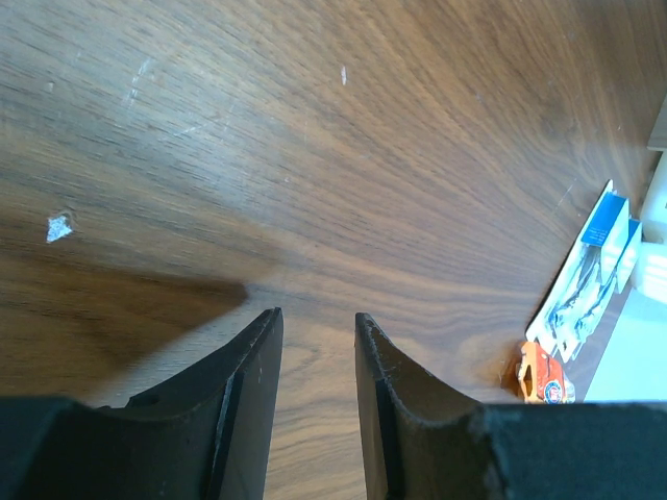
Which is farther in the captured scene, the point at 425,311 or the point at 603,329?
the point at 603,329

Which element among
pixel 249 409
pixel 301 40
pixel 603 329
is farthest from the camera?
pixel 603 329

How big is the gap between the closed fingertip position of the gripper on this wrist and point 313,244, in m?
0.037

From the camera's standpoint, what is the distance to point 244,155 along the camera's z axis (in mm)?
137

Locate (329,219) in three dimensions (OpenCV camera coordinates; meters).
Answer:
(-0.004, -0.015, 0.173)

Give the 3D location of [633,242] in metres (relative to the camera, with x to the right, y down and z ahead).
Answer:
(0.369, -0.014, 0.506)

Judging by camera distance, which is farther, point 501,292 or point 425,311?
point 501,292

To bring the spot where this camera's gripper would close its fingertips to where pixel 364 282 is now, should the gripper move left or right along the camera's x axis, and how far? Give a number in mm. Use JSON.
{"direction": "right", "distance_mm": 20}

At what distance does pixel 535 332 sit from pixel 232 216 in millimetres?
368

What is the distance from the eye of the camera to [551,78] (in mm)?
274

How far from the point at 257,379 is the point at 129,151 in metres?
0.073

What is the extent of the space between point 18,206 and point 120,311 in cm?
4.1

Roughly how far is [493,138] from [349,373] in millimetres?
162

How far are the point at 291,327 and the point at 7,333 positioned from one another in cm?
9.8

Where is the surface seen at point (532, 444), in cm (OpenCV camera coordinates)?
(1.5, 1.5, 3.1)

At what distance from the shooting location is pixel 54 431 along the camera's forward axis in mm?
33

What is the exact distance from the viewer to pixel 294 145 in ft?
0.491

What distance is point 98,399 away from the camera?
0.128 m

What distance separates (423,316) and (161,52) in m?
0.197

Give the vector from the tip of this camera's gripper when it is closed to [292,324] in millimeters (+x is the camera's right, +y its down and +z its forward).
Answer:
(-13, 7, 29)

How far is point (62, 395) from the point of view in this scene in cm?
12.3

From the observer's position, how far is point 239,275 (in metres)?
0.150

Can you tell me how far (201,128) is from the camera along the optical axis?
125 mm

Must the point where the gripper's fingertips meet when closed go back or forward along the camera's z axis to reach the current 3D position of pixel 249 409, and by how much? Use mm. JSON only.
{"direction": "back", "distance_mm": 58}

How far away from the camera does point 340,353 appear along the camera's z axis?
20.6cm

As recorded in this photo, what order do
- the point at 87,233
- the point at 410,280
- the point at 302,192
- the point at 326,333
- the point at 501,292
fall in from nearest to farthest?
1. the point at 87,233
2. the point at 302,192
3. the point at 326,333
4. the point at 410,280
5. the point at 501,292

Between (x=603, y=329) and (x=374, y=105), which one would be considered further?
(x=603, y=329)
